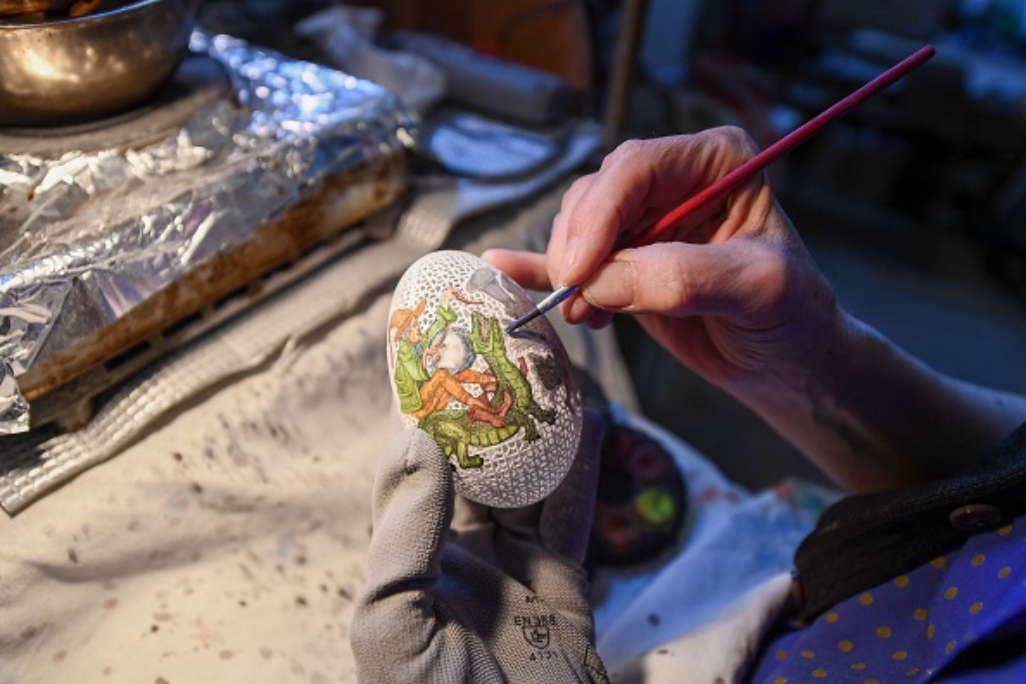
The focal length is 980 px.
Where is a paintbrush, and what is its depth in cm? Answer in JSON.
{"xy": [748, 170], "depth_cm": 32.1}
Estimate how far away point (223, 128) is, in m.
0.440
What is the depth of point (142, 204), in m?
0.396
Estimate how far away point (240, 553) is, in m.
0.377
